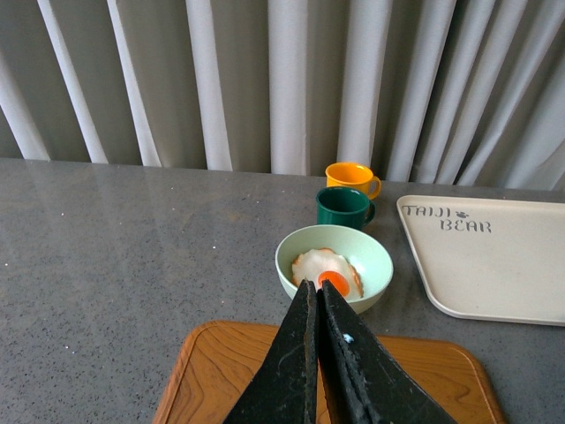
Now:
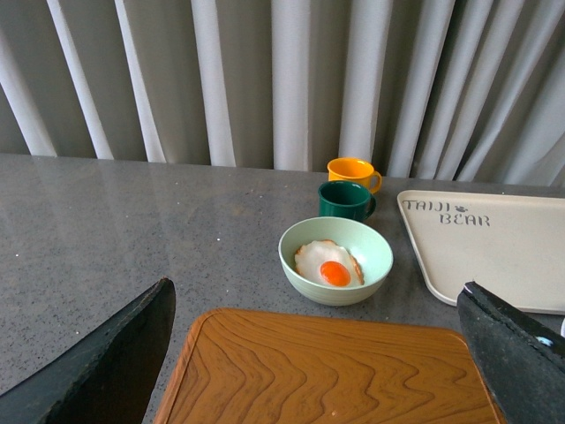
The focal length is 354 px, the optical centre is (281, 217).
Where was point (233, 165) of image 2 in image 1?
[230, 169]
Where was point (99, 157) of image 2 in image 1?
[93, 161]
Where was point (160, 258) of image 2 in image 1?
[153, 267]
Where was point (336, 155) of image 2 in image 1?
[335, 160]
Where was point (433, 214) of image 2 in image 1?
[434, 220]
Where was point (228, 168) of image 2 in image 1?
[224, 172]
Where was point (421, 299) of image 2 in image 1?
[422, 309]
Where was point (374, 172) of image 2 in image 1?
[373, 177]
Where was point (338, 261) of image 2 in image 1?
[337, 270]
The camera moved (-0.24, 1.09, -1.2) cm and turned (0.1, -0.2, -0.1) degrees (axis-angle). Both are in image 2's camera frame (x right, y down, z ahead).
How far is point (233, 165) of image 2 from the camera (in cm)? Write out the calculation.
Match in image 1: (230, 169)
Lens distortion: small
Corrected for the turn = (230, 169) rotated by (-0.1, 0.2, 0.1) degrees = (231, 170)
Shift in y = 170 − 165 = 5 px, too small to triangulate
Depth ≈ 70.7 cm
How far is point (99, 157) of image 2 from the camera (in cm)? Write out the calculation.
Match in image 1: (93, 161)
Lens distortion: small
Corrected for the turn = (93, 161) rotated by (-0.1, 0.2, 0.1) degrees = (95, 161)
Shift in x = 95 − 99 = -4 px, too small to triangulate
Depth ≈ 73.9 cm
